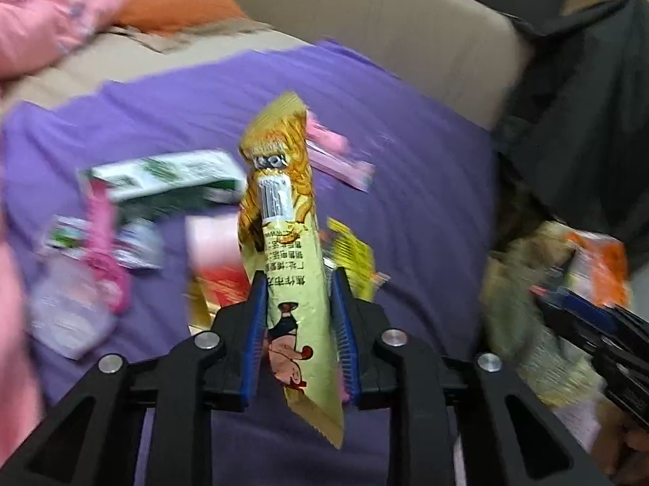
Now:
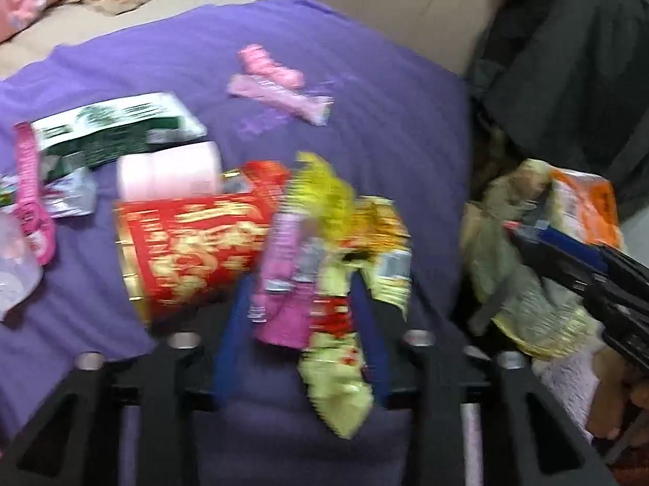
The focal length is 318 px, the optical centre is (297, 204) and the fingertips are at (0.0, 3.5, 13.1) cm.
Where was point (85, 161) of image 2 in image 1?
[149, 214]
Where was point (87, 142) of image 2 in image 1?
[152, 197]
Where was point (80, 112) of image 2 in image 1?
[144, 166]
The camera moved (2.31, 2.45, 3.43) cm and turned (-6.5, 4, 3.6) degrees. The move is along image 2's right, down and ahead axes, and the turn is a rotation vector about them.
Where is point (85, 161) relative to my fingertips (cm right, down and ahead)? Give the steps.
Match in image 1: (149, 214)
Lens distortion: too large to triangulate
Estimated depth ~ 21.8 cm
Right of the camera ~ -17.5 cm
Down from the camera ~ -3.5 cm
Offset = (right, down, depth) - fingertips = (-17.5, -3.5, 21.8) - (0.0, 3.5, 13.1) = (-17.5, -7.0, 8.7) cm
Would the fingertips close on that exact spot? no
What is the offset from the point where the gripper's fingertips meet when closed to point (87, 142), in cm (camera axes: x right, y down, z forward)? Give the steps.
Match in image 1: (152, 197)
Lens distortion: too large to triangulate
Estimated depth ~ 21.3 cm
Right of the camera ~ -17.1 cm
Down from the camera ~ -5.0 cm
Offset = (right, down, depth) - fingertips = (-17.1, -5.0, 21.3) - (0.0, 3.5, 13.1) = (-17.1, -8.5, 8.2) cm
Would the fingertips close on that exact spot? no
